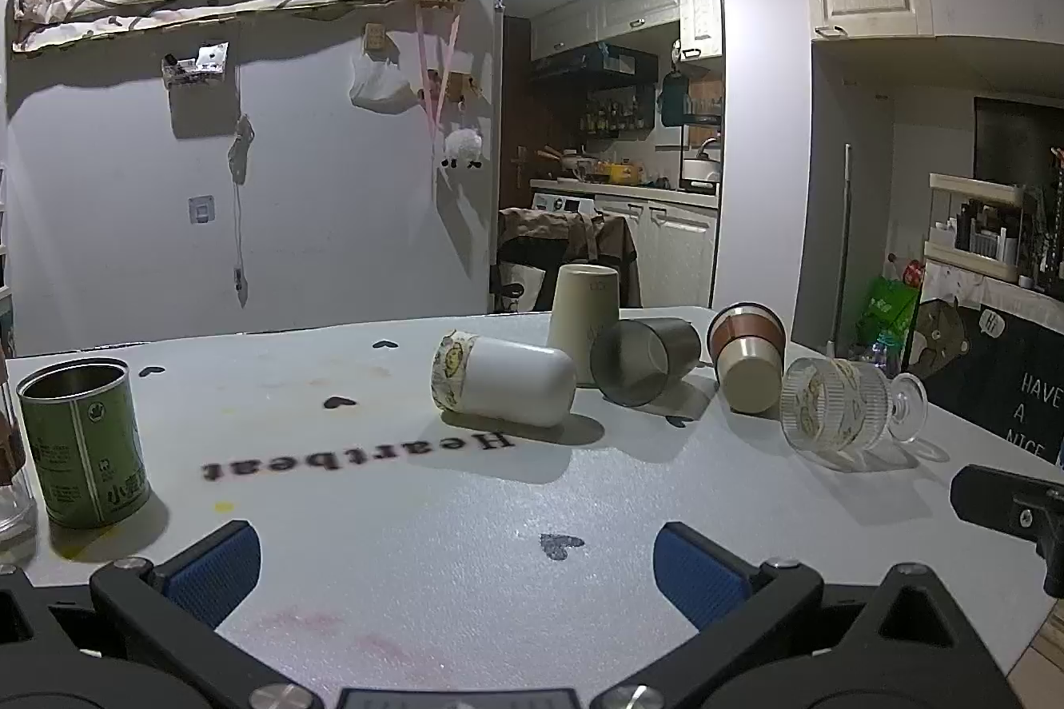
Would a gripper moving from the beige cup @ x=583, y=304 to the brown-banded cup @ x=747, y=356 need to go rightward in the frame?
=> yes
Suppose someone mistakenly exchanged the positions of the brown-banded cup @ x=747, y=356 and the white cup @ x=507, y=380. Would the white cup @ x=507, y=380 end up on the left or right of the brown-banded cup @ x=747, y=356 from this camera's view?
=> right
